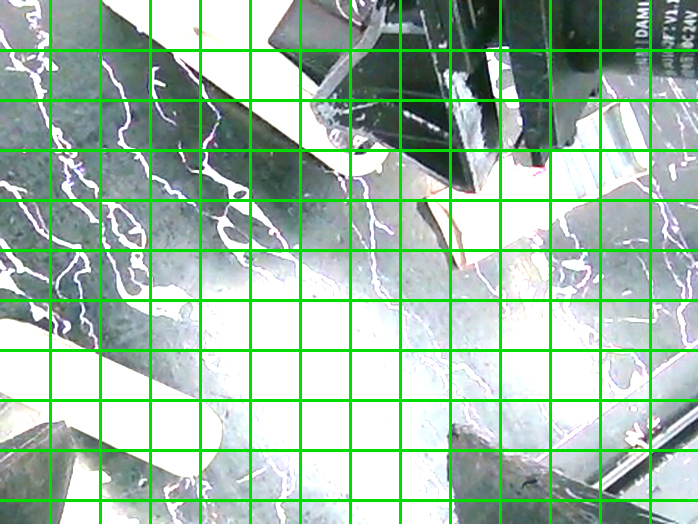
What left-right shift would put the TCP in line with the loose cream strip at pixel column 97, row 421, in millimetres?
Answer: For the loose cream strip at pixel column 97, row 421: 63 mm to the left.
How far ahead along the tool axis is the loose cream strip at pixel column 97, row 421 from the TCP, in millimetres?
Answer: 63 mm.
